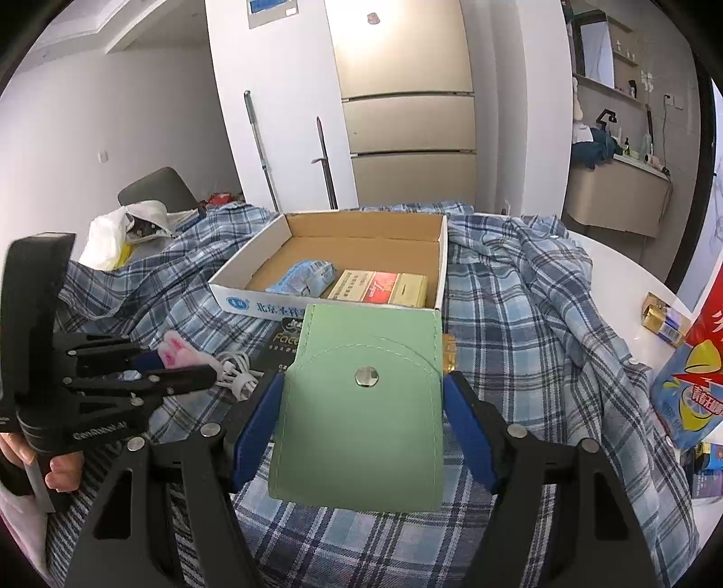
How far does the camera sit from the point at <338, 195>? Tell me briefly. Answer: 168.0 centimetres, roughly.
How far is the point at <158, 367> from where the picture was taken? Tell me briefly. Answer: It's roughly 15.7 centimetres from the lens.
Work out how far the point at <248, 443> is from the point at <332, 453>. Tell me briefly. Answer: Estimated: 3.7 centimetres.
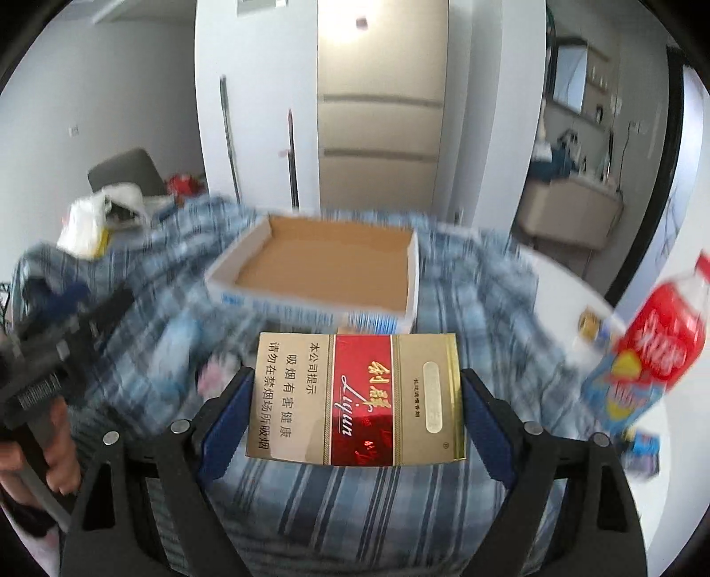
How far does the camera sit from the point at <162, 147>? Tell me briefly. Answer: 219.2 centimetres, roughly.
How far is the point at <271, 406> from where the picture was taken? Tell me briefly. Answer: It's roughly 9.9 centimetres from the lens.
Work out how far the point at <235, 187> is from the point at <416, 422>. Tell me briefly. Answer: Estimated: 194.9 centimetres.
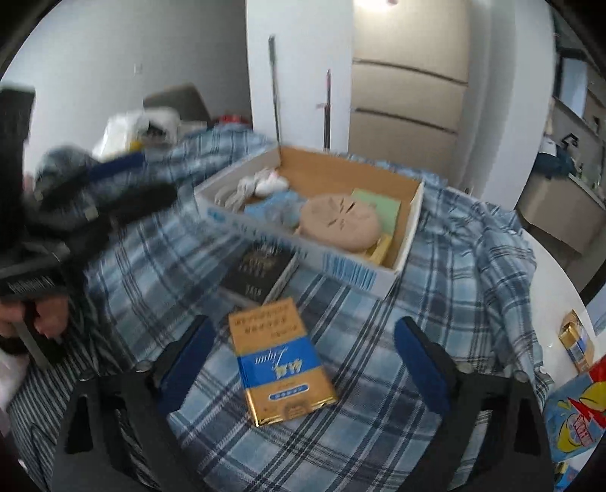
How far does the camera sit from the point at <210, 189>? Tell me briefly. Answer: 27.4 centimetres, roughly.
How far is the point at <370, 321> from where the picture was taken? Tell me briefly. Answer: It's roughly 18.5 centimetres from the lens.
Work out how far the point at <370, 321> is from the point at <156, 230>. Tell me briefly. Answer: Estimated: 28.1 centimetres.
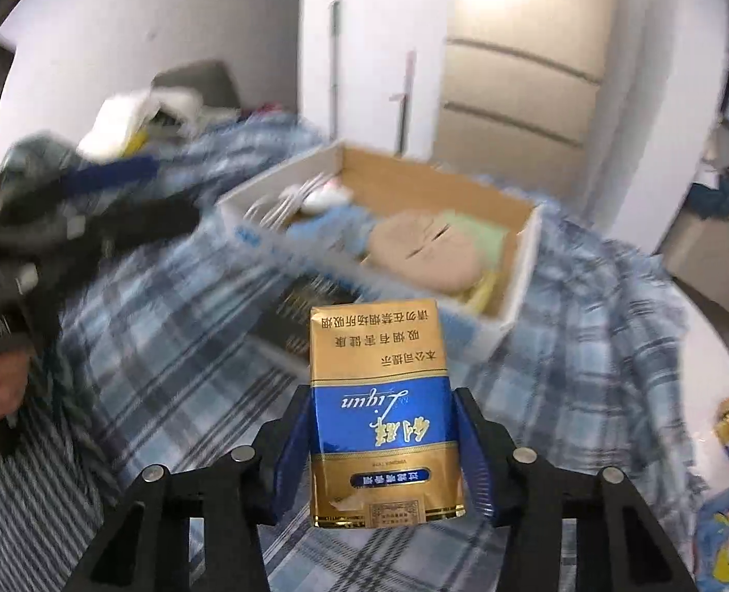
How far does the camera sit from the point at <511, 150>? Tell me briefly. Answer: 92.3 centimetres, roughly.
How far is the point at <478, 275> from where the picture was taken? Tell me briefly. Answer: It's roughly 20.3 centimetres from the lens.
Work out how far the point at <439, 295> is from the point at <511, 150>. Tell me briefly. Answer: Estimated: 99.8 centimetres.
